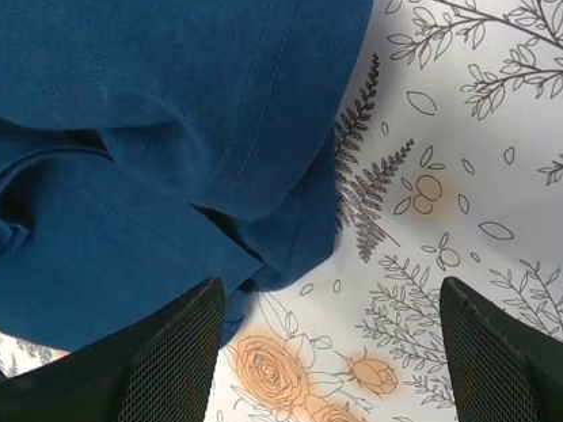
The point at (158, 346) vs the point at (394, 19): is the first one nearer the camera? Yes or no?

Yes.

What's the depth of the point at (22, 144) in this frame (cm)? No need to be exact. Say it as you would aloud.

Seventeen centimetres.

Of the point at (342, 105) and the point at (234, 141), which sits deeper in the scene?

The point at (342, 105).

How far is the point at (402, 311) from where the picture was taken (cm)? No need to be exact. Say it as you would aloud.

Nineteen centimetres.

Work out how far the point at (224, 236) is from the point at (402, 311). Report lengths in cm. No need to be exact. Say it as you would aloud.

Seven centimetres.

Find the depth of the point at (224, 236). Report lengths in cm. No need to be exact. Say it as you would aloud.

Nineteen centimetres.

